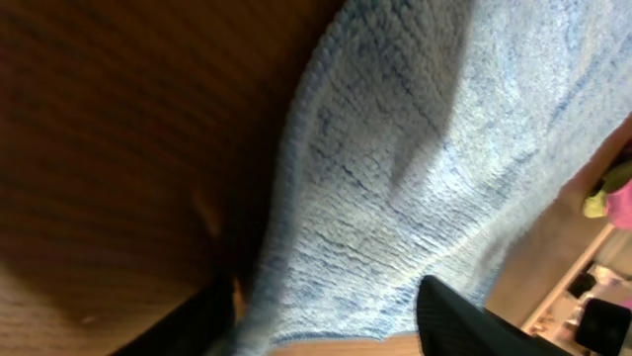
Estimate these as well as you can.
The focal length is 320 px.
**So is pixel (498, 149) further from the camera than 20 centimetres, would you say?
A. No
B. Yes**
A. No

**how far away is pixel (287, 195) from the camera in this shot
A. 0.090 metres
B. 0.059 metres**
A. 0.090 metres

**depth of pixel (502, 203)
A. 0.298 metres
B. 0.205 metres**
B. 0.205 metres

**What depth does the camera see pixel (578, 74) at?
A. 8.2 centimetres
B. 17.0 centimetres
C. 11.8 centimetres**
B. 17.0 centimetres

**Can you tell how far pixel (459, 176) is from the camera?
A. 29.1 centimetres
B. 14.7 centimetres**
B. 14.7 centimetres

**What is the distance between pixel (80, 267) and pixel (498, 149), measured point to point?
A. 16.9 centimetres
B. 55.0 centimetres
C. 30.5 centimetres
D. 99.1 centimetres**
A. 16.9 centimetres

